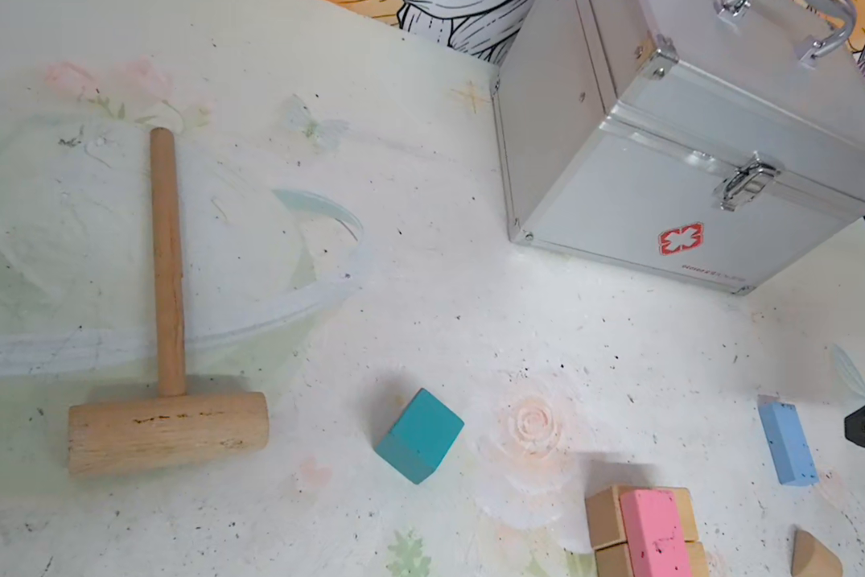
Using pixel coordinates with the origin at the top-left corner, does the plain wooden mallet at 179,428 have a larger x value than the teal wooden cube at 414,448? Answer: no
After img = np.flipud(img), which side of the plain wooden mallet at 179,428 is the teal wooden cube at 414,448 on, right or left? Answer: right
